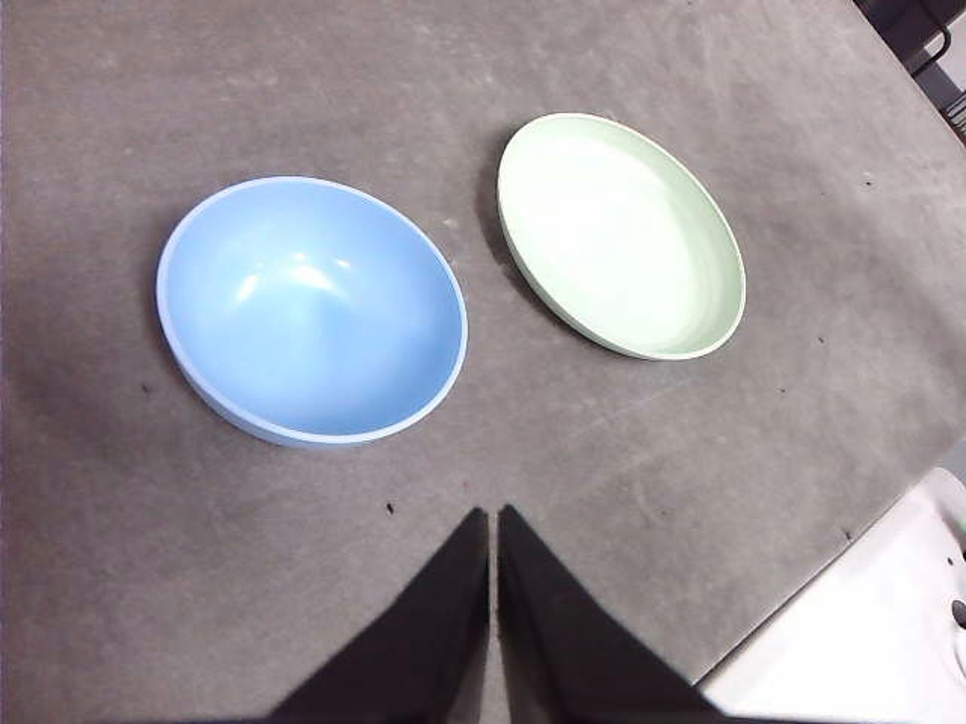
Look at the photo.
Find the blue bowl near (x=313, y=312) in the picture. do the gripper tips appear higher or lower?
Lower.
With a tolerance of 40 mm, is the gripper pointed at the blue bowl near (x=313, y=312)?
No.
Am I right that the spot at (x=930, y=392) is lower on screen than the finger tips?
No.
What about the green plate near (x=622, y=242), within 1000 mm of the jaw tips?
Yes.
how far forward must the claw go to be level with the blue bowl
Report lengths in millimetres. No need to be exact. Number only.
235
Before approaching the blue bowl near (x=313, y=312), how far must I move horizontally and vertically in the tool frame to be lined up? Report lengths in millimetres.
left by 94; down by 29
